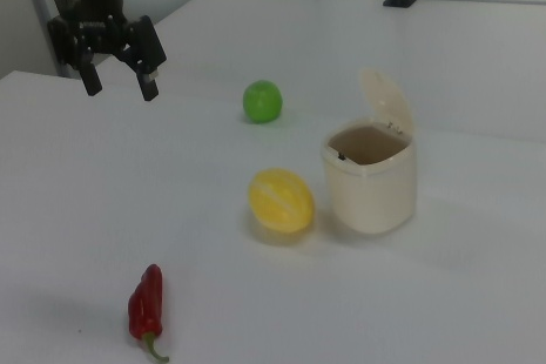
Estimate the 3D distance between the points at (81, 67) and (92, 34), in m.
0.06
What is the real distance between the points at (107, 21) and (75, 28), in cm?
5.5
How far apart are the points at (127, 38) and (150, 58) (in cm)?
4.5
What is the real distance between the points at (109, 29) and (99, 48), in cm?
3.7
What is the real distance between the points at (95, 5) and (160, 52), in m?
0.09
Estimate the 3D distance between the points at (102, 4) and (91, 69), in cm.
12.5
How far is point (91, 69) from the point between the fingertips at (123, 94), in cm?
5.4
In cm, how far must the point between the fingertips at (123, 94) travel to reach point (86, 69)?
5.6
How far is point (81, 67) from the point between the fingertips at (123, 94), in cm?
6.1
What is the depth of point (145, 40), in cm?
82.0
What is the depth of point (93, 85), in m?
0.91
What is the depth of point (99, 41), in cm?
83.5
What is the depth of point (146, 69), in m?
0.84
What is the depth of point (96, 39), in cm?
83.5
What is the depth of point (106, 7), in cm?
80.9
